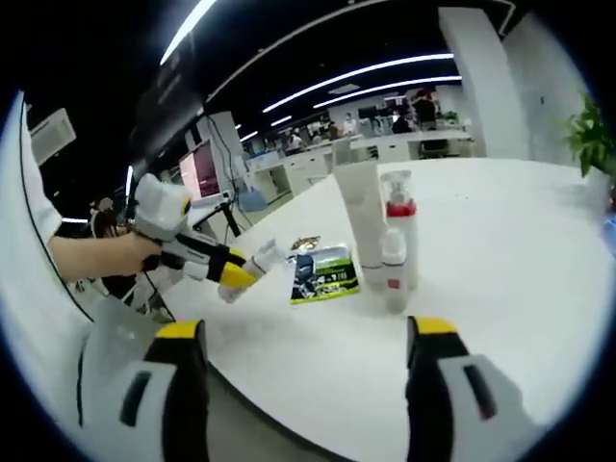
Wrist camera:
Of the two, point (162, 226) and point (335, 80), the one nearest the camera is point (162, 226).
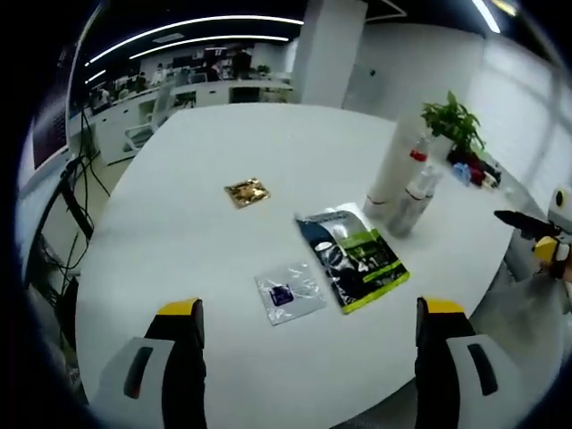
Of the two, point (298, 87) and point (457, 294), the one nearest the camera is point (457, 294).
